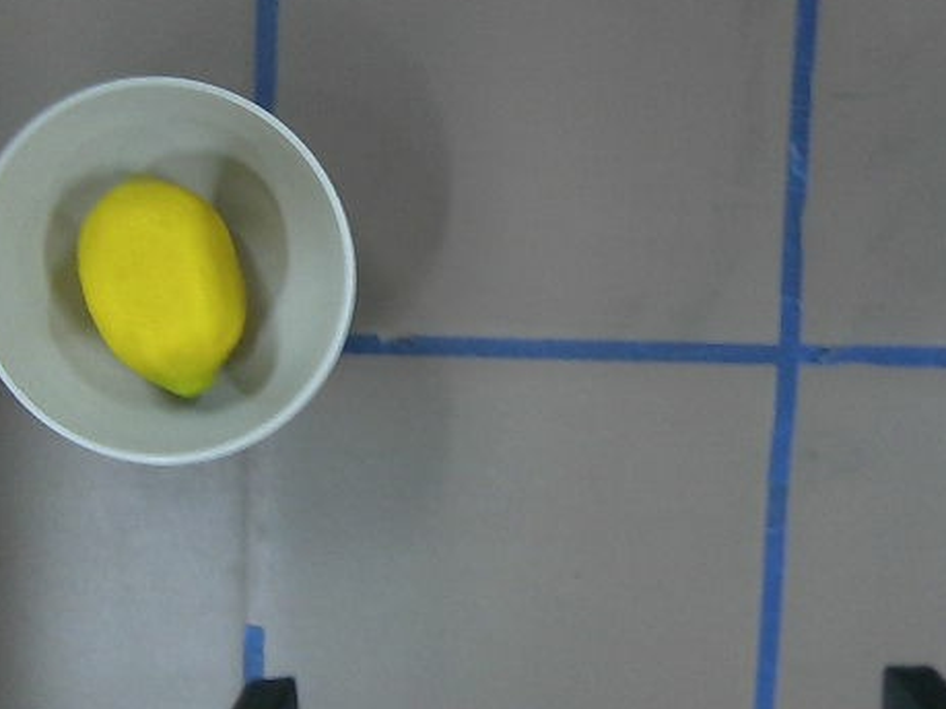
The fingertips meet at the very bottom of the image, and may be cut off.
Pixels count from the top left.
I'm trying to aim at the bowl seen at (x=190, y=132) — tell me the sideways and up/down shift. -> 15.1 centimetres to the left and 12.4 centimetres up.
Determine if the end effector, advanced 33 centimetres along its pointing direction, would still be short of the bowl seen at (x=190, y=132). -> nope
